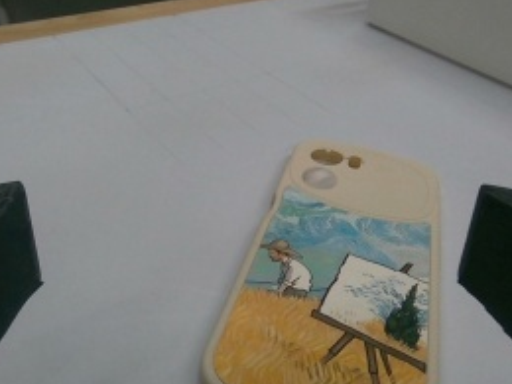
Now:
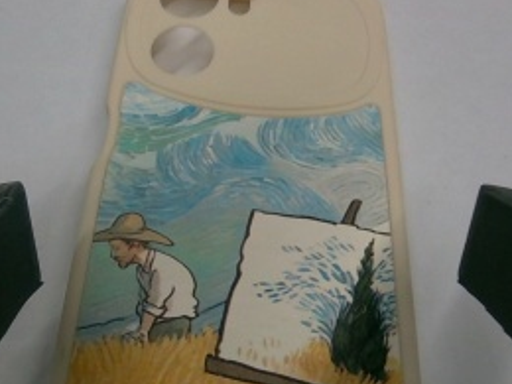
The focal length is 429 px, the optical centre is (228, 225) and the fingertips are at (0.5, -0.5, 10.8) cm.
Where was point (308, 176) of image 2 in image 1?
[382, 246]
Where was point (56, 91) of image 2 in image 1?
[243, 187]
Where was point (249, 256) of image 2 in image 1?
[343, 272]
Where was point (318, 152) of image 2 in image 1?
[390, 237]
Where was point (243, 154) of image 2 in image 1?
[346, 228]
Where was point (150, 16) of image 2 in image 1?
[304, 161]
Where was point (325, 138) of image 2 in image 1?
[395, 232]
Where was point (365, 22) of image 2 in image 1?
[428, 185]
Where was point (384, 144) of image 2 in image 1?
[431, 242]
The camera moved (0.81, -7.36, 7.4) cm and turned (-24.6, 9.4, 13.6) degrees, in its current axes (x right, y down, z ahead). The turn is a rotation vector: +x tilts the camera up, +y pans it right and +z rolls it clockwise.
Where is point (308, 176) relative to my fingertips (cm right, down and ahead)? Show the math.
Match in image 1: (382, 246)
Lens distortion: small
With the camera's turn undone = (382, 246) rotated by (24.6, -9.4, -13.6) degrees = (294, 27)
Shift in y = 27 − 176 = -149 px
Pixels from centre = 27 − 225 = -198 px
Depth = (focal length × move down − pixels from centre × move ahead) / shift = (429 × (-7.36) − (-198) × 7.4) / (-149) = (-3157.44 − (-1465.2)) / (-149) = -1692.24 / (-149) = 11.4 cm
Right of the camera = (x − centre x) × depth / focal length = (308 − 228) × 11.4 / 429 = 2.1 cm
Down from the camera = (y − centre y) × depth / focal length = (176 − 225) × 11.4 / 429 = -1.3 cm
From the fingertips = (right, down, depth) − fingertips = (2.1, -1.3, 11.4) − (0.5, -0.5, 10.8) = (1.6, -0.8, 0.6) cm
Between the fingers? maybe
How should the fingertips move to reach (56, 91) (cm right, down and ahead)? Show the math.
Match in image 1: (243, 187)
Lens distortion: small
With the camera's turn undone = (243, 187) rotated by (24.6, -9.4, -13.6) degrees = (133, -13)
Shift in y = -13 − 91 = -104 px
Pixels from centre = -13 − 225 = -238 px
Depth = (focal length × move down − pixels from centre × move ahead) / shift = (429 × (-7.36) − (-238) × 7.4) / (-104) = (-3157.44 − (-1761.2)) / (-104) = -1396.24 / (-104) = 13.4 cm
Right of the camera = (x − centre x) × depth / focal length = (56 − 228) × 13.4 / 429 = -5.4 cm
Down from the camera = (y − centre y) × depth / focal length = (91 − 225) × 13.4 / 429 = -4.2 cm
From the fingertips = (right, down, depth) − fingertips = (-5.4, -4.2, 13.4) − (0.5, -0.5, 10.8) = (-5.9, -3.7, 2.6) cm
Between the fingers? no
